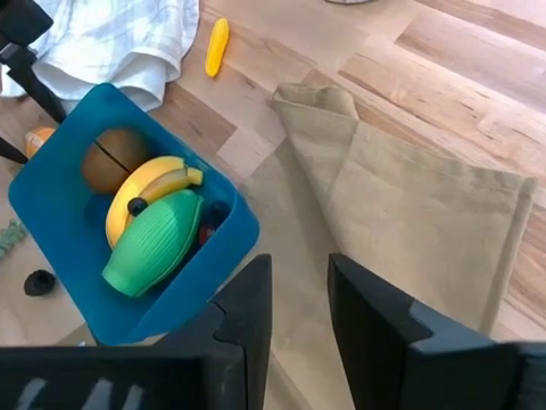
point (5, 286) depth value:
35.1cm
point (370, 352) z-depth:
7.3cm
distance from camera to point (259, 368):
7.8cm
